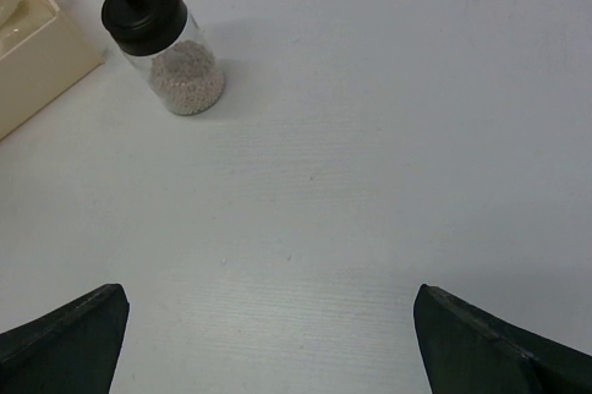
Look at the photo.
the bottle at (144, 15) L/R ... left
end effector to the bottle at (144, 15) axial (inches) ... 10
